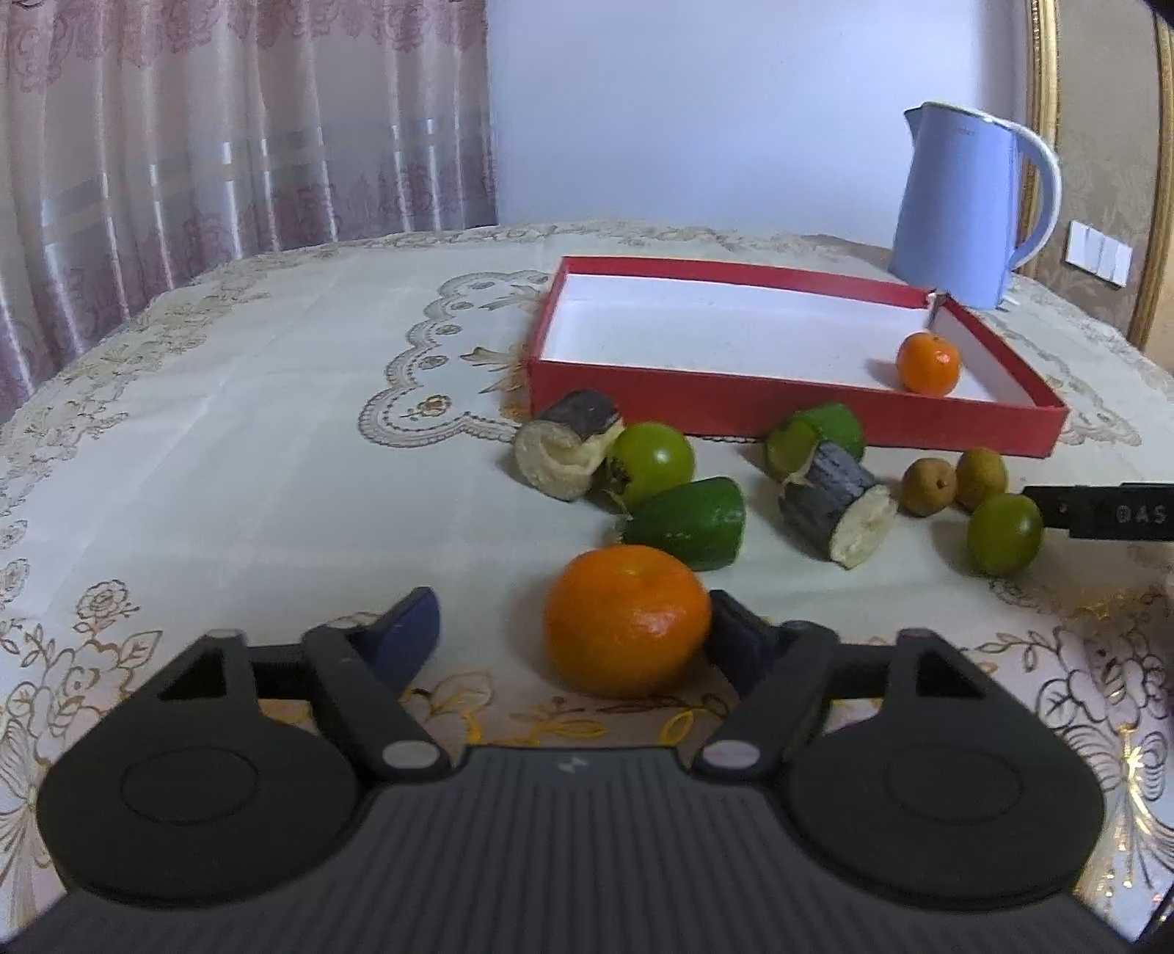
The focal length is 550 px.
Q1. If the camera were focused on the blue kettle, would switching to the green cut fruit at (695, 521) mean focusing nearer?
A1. yes

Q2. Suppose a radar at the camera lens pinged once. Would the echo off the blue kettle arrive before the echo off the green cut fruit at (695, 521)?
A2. no

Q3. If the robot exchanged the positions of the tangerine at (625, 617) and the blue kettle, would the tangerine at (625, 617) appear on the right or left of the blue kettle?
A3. right

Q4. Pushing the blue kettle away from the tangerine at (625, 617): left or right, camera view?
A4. right

